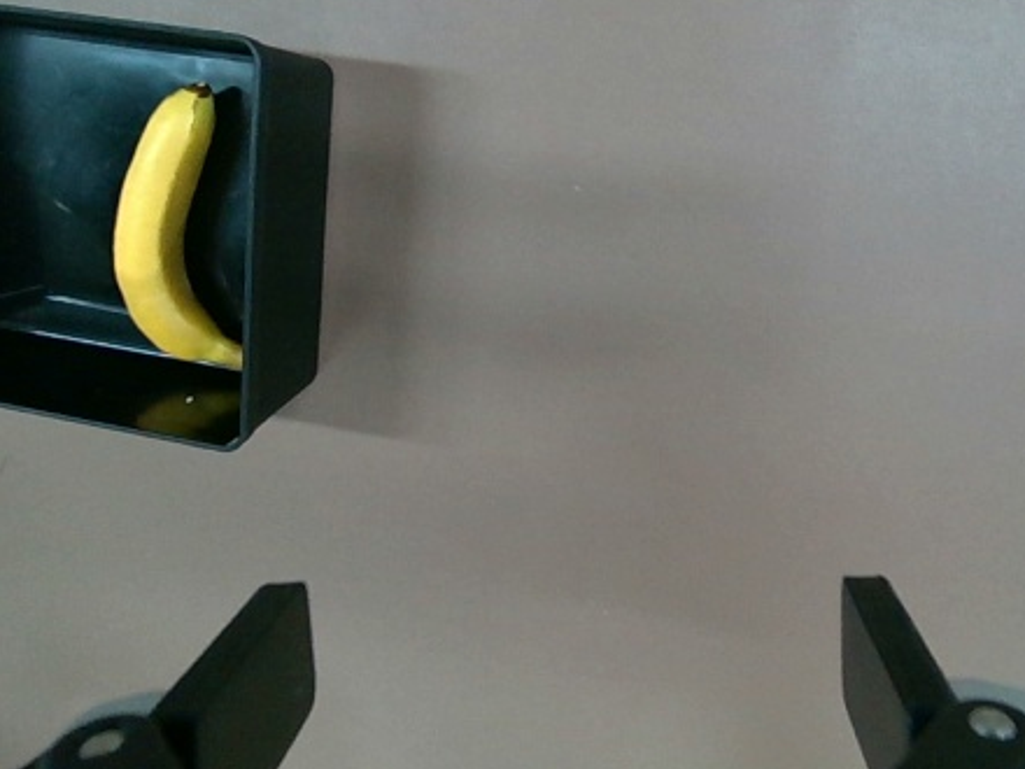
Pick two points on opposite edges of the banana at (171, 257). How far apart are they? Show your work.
Real span ≈ 16.1 cm
Edges: (155, 110), (183, 358)
Apparent span = sqrt((183 - 155)^2 + (358 - 110)^2) = 250 px
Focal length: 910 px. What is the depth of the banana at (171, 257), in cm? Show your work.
Distance from the camera = focal length * real span / apparent span = 910 * 16.1 / 250 = 58.6 cm
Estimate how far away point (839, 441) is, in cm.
56.9
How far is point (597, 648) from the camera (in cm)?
62.4
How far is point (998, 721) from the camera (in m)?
0.102
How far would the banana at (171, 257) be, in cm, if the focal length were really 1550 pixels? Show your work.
Distance from the camera = focal length * real span / apparent span = 1550 * 16.1 / 250 = 99.8 cm
